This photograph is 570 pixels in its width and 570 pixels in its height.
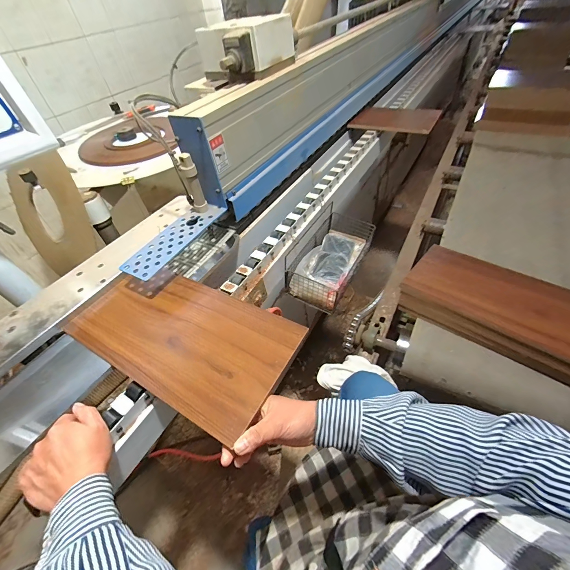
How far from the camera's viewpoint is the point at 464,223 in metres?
1.003

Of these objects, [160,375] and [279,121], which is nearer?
[160,375]

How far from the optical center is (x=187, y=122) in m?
0.507

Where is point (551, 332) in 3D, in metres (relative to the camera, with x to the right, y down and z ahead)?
(0.537, 0.097, 0.586)

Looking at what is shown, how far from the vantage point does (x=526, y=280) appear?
2.200 ft

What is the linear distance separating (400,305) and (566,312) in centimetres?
32.5

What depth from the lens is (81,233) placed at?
3.176ft

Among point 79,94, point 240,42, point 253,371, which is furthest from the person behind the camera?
point 79,94

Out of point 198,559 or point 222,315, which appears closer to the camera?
point 222,315

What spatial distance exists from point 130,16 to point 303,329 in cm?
277.0

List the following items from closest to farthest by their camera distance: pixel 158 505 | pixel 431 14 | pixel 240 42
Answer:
pixel 240 42, pixel 158 505, pixel 431 14

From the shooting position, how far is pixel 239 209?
2.502 feet

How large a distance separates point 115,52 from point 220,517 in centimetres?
276.0

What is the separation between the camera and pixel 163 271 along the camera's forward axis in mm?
589

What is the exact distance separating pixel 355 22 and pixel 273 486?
1.947 metres

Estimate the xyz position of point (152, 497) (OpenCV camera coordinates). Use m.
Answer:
(-0.463, 0.744, 1.017)

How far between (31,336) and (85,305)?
90 mm

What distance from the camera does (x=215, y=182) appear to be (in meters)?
0.576

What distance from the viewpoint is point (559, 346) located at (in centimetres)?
56.6

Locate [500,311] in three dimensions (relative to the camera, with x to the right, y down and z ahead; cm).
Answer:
(46.3, 5.7, 62.6)

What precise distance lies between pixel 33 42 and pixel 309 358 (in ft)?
7.390

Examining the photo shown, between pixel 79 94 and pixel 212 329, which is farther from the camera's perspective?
pixel 79 94

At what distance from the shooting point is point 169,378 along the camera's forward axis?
1.361ft
